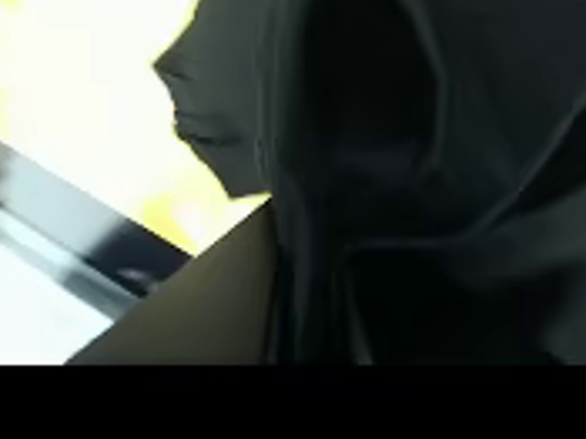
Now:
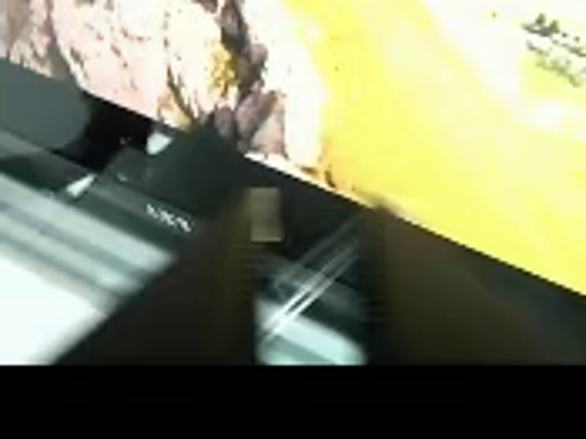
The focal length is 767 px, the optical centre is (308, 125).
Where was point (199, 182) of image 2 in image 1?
out of view
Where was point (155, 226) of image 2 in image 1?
out of view
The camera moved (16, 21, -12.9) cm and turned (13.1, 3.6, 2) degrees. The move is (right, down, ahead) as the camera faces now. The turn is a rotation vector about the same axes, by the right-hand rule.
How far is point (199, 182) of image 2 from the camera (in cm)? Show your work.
Match in image 1: out of view, so can't triangulate
Estimated depth ~ 43.3 cm
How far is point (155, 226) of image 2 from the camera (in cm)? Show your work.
Match in image 1: out of view, so can't triangulate
Estimated depth ~ 45.0 cm
